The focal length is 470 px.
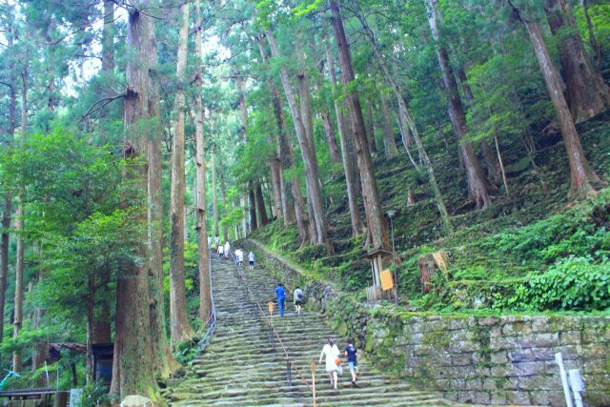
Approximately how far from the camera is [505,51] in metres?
17.4

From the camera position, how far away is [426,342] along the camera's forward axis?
9266 mm

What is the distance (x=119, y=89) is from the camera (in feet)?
38.3

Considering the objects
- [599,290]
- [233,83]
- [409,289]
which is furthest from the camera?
[233,83]

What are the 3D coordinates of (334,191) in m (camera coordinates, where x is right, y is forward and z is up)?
(1.59, 25.44, 0.68)

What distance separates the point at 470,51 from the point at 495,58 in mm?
3005

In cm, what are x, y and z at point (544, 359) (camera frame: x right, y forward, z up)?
(395, 768, -258)

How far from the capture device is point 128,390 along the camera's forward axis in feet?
29.3

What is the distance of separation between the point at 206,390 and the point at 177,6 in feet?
31.4

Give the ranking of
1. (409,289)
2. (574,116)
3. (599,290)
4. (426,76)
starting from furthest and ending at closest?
1. (426,76)
2. (574,116)
3. (409,289)
4. (599,290)

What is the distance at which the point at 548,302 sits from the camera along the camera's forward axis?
8.34 meters

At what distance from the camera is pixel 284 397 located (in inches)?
366

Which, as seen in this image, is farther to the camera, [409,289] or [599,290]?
[409,289]

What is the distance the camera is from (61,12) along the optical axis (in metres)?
11.0

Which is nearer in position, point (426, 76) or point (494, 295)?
point (494, 295)

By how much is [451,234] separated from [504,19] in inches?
323

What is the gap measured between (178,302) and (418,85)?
13.1m

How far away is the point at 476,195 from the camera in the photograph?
1648 cm

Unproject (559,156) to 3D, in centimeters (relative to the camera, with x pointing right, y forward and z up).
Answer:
(854, 1559, 156)

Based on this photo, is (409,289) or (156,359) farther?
(409,289)

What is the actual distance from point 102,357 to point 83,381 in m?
8.42

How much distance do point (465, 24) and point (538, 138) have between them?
5.15 meters

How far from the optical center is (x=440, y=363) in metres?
9.00
